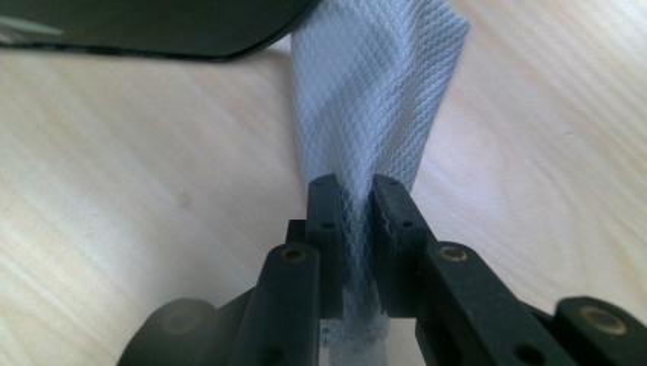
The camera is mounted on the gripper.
From the lens, the spot at column 80, row 147 is about 13.4 centimetres away.
As far as I can tell, the spot at column 75, row 247 is 13.2 centimetres from the camera.
The distance separating the spot at column 444, row 66 and the spot at column 69, row 136 is roughly 14.9 centimetres.
